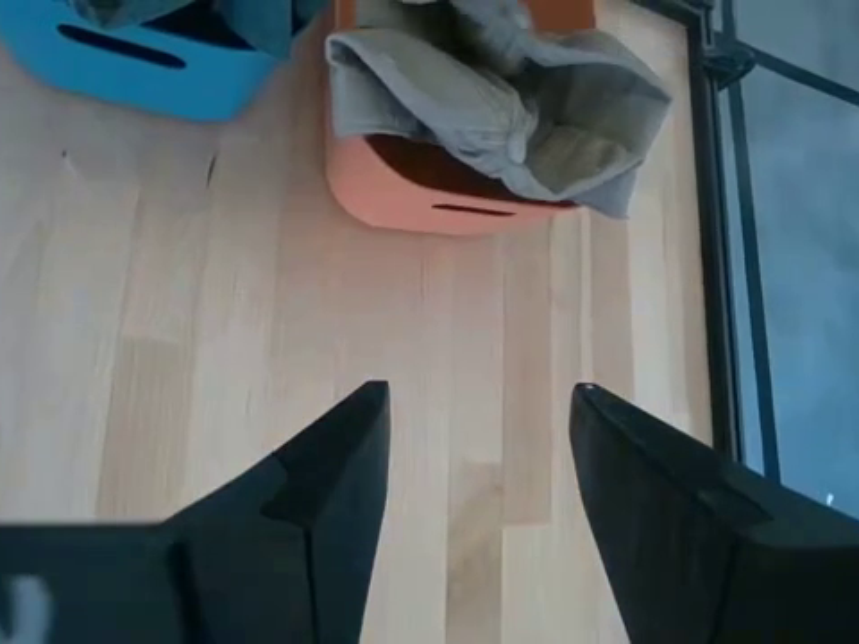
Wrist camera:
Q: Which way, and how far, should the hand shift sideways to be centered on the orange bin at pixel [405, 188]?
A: Left 0.026 m.
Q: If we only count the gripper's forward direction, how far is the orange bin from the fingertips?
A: 0.263 m.
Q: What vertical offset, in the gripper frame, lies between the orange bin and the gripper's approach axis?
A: Up 0.005 m.
